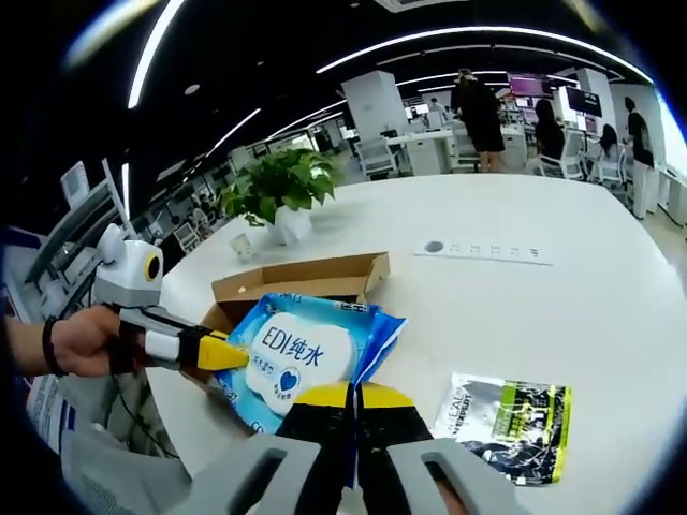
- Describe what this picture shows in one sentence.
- In a busy office, hand-held grippers with yellow tips handle a blue packet by an open cardboard box on a white table, with a leafy plant and a shiny pouch nearby.
- How far away does the surface at (278,135) sit from the point where this was shot? (Unit: millimetres)
- 4995 mm
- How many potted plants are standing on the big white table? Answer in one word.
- One
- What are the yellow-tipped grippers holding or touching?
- They are touching a blue and white packet of wipes.
- From the camera, how far is the surface at (471,187)? (Unit: millimetres)
- 672 mm
- Measure how far the plant seen at (281,188) and the surface at (166,203) are from each other. (Unit: millimetres)
- 6034 mm
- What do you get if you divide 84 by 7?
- Dividing 84 by 7 gives 12.
- I need to know which is nearer the camera, the surface at (166,203) or the plant seen at (281,188).
- The plant seen at (281,188)
